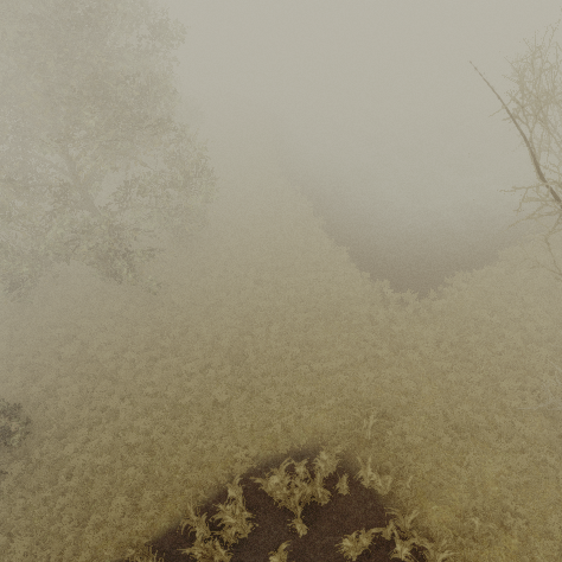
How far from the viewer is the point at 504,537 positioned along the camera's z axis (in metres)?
10.3

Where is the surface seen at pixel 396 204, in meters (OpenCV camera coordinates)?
(8.11, -5.21, 26.92)

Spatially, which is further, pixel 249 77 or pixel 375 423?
pixel 249 77

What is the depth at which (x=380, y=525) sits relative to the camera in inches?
437

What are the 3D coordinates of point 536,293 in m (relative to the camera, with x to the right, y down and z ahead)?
(11.85, 0.63, 17.28)

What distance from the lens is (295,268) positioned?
22.6m

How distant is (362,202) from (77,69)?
60.6 ft

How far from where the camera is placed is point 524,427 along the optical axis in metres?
12.1

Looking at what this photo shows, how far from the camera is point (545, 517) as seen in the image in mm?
10474

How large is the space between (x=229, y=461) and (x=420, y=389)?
799 cm

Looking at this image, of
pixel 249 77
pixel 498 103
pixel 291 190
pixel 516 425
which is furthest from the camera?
pixel 249 77

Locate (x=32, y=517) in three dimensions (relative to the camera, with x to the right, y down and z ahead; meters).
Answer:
(-9.10, 8.70, 13.35)

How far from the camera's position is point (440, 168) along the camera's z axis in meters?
30.2

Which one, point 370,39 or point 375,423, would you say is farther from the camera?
point 370,39

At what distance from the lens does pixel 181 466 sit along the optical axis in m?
13.8

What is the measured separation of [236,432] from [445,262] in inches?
562

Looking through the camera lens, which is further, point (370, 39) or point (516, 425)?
point (370, 39)

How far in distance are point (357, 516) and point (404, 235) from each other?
16.8 meters

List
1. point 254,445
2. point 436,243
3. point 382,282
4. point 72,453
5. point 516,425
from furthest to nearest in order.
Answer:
1. point 436,243
2. point 382,282
3. point 72,453
4. point 254,445
5. point 516,425
